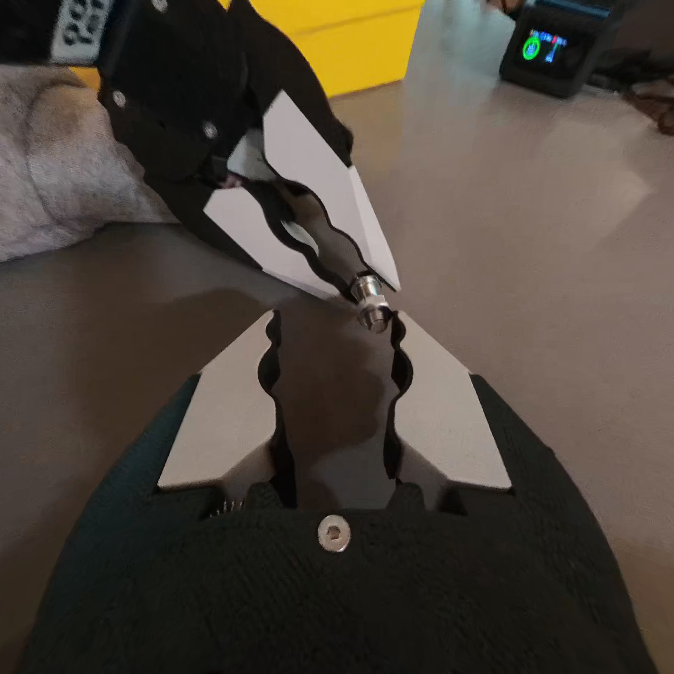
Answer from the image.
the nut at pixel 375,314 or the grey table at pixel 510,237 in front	The nut
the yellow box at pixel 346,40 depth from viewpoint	9.2 inches
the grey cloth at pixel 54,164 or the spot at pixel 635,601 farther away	The grey cloth at pixel 54,164
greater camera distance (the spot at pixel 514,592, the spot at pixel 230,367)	The spot at pixel 230,367
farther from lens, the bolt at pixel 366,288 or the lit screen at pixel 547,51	The lit screen
